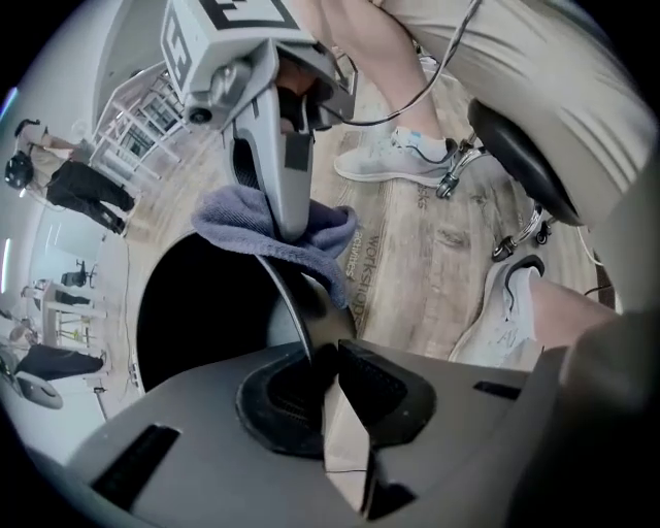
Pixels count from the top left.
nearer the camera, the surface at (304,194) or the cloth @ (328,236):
the surface at (304,194)
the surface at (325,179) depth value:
42 cm
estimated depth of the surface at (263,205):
10 cm
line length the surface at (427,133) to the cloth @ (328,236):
34 cm
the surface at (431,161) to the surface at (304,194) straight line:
35 cm
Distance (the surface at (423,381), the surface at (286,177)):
12 cm
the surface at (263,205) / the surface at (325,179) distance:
39 cm
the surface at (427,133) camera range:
24 cm
